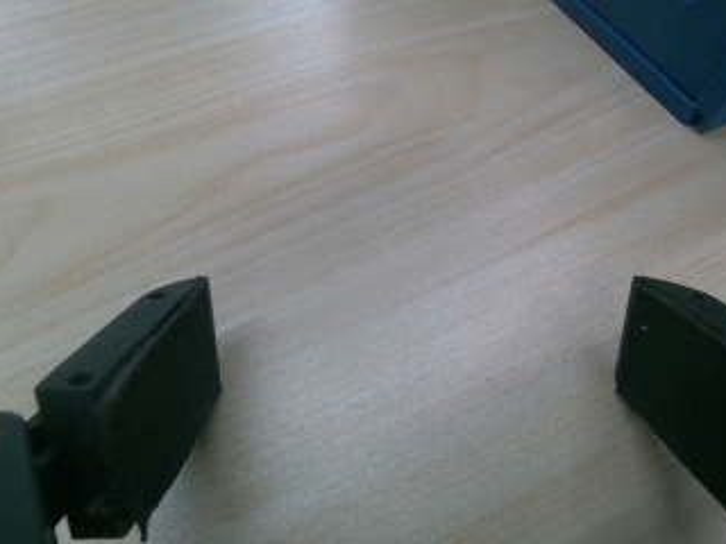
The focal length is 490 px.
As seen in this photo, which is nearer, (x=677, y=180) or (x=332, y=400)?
(x=332, y=400)

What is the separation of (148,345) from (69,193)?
0.277 feet

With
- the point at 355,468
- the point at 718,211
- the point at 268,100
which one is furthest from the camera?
the point at 268,100

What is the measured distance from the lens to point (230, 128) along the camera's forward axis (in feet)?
0.466

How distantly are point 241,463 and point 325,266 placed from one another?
0.157ft

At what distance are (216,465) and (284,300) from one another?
1.50 inches

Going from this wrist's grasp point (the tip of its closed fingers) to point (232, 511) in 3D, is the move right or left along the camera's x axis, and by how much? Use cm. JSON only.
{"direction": "left", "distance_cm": 3.6}

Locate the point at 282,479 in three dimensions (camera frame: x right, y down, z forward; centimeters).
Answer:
(-1.6, 4.1, 9.7)

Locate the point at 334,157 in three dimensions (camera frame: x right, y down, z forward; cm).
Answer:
(-0.8, -3.2, 13.7)

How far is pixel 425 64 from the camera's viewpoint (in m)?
0.155

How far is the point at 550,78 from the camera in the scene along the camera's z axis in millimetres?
151

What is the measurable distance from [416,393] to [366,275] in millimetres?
31

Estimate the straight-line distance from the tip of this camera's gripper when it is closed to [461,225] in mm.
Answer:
27

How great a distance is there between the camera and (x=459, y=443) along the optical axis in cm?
10.0

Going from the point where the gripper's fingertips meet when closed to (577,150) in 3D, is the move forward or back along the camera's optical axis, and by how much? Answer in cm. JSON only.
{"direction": "forward", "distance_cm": 2.4}

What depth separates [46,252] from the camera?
0.122 metres

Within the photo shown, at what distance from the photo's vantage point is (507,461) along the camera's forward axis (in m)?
0.098

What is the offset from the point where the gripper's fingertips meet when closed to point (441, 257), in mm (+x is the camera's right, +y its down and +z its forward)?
(9, -11, 8)

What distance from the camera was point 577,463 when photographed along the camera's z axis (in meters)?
0.098

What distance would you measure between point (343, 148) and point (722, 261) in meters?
0.101

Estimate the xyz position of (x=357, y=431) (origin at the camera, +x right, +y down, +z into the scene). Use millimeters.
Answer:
(-1, 33, 101)

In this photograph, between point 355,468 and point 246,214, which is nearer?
point 355,468

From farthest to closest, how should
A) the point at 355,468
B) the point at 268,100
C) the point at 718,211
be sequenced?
the point at 268,100 > the point at 718,211 > the point at 355,468

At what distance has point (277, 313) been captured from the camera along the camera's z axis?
114mm

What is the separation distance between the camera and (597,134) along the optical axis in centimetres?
14.0

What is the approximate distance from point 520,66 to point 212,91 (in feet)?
0.315

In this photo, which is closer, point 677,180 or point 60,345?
point 60,345
